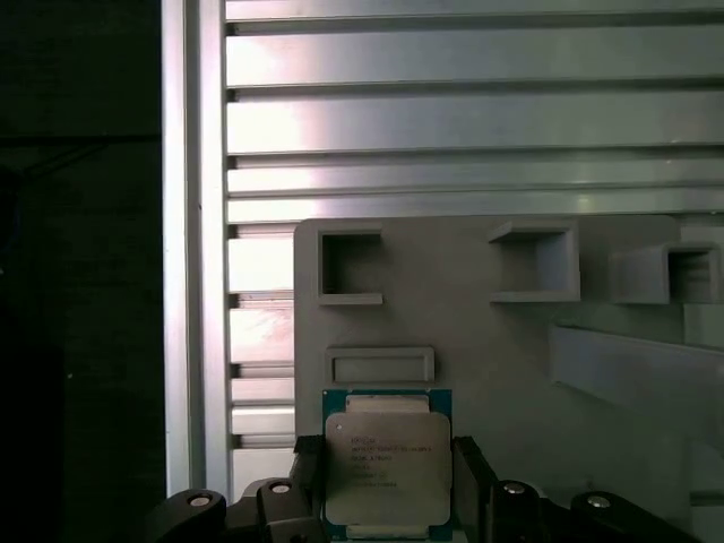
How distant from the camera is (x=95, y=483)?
3.497 feet

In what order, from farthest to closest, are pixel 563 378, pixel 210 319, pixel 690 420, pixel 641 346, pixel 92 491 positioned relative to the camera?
pixel 92 491 > pixel 210 319 > pixel 563 378 > pixel 641 346 > pixel 690 420

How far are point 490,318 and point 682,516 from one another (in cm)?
15.2

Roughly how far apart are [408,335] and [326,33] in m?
0.18

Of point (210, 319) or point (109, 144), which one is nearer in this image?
point (210, 319)

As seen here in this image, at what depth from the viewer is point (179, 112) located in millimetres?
258

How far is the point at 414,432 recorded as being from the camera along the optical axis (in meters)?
0.15

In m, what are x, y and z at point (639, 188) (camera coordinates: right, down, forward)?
(0.163, -0.051, 0.258)

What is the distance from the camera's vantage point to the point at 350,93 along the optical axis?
26.2 centimetres

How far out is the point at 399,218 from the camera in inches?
9.97

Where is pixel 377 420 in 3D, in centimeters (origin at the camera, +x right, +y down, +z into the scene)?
(0.6, 4.9, 15.1)

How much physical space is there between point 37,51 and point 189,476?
4.340 ft

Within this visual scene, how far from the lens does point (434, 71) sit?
0.26 meters

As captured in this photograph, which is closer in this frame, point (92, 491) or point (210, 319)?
point (210, 319)

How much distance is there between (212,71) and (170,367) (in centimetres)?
17.3

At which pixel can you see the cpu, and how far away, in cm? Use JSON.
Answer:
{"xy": [387, 468], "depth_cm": 14.9}

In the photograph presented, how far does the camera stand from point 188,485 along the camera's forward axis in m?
0.25

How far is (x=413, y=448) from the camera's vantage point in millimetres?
149
